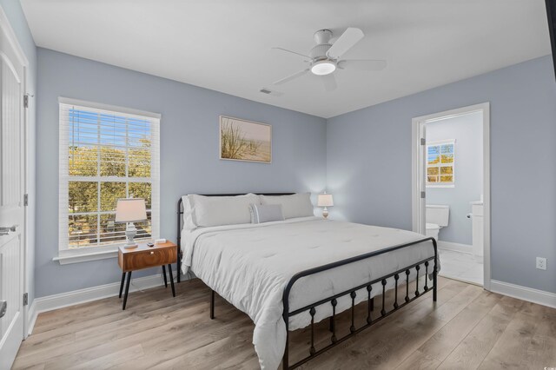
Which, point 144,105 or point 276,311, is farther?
point 144,105

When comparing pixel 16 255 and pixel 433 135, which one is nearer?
pixel 16 255

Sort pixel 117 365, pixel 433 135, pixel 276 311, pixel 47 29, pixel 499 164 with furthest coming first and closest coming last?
pixel 433 135, pixel 499 164, pixel 47 29, pixel 117 365, pixel 276 311

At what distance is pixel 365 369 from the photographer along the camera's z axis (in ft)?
5.98

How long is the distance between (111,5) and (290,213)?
3.07 metres

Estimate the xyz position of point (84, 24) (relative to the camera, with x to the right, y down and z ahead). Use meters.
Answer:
(-1.68, -1.40, 2.37)

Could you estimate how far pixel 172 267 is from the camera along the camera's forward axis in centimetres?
351

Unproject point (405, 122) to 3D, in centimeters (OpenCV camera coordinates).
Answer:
(194, -95, 415)

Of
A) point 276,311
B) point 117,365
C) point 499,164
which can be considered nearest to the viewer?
point 276,311

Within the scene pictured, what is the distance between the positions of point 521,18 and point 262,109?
10.5 feet

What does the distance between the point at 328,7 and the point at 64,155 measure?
2.93 metres

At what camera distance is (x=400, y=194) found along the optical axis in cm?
421

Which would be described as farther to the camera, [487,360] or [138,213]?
[138,213]

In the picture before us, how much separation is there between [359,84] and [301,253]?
2643 millimetres

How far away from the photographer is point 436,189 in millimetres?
5434

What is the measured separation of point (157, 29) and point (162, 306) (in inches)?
105

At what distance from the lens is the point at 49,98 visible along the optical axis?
275 centimetres

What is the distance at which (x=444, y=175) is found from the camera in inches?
209

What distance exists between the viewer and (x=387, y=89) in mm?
3873

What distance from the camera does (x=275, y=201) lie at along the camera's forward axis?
401cm

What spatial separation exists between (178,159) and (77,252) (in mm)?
1497

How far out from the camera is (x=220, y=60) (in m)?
2.99

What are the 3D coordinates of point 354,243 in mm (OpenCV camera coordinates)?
(672, 519, 2406)
